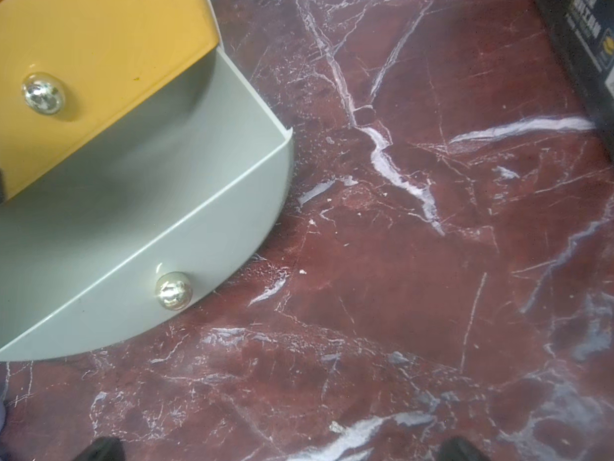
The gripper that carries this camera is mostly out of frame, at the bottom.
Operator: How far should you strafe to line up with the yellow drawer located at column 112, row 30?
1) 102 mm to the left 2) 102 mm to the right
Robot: 1) 102 mm to the left
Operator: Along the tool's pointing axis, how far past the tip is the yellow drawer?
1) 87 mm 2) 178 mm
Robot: 2) 178 mm
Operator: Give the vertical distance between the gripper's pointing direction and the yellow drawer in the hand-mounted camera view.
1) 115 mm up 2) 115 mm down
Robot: 1) 115 mm up
